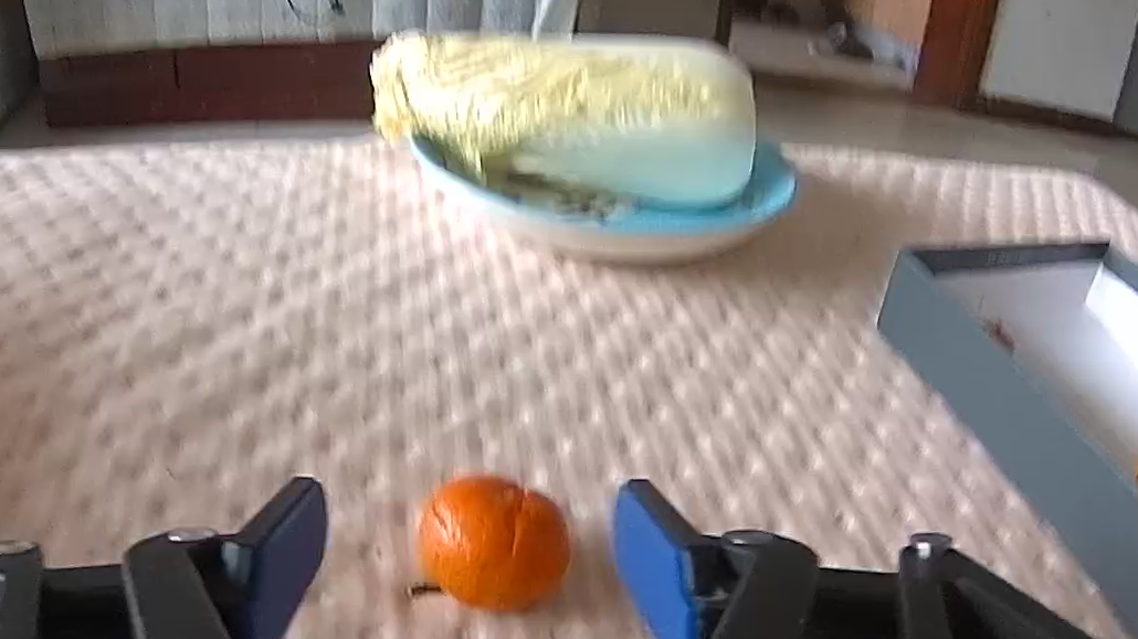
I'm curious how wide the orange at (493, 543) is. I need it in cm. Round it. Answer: 4 centimeters wide.
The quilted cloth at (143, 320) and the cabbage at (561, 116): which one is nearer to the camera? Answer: The quilted cloth is the nearer one.
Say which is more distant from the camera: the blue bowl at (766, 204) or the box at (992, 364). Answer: That would be the blue bowl.
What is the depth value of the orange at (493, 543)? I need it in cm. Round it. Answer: I'd estimate 20 centimeters.
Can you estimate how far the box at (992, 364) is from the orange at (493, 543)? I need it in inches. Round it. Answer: Best guess: 8 inches.
